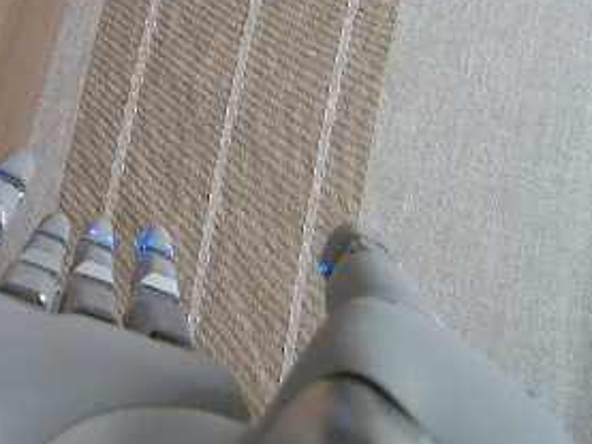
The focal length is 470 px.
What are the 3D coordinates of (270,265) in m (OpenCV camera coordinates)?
(-0.032, 0.042, 0.515)

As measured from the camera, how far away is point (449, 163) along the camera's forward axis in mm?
605

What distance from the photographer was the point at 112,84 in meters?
0.457

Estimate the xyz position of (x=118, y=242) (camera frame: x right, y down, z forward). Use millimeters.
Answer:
(-178, 20, 452)

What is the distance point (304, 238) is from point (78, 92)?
0.911ft

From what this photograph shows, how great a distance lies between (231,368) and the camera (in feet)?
1.629

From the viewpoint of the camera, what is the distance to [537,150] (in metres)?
0.650

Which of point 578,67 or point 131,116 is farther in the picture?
point 578,67

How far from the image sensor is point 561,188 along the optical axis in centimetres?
65.9

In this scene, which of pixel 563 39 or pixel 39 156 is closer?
pixel 39 156

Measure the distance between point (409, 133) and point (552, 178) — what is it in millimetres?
180

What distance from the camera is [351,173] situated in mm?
557

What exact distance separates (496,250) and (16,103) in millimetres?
532

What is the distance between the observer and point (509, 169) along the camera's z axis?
63.5cm

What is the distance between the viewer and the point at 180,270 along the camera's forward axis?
479 millimetres

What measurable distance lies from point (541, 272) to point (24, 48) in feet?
1.949

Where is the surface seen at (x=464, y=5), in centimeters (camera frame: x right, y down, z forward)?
(18.2, -23.4, 62.5)

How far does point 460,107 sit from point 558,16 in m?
0.169

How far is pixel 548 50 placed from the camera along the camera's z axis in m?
0.663

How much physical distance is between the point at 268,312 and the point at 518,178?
327 mm
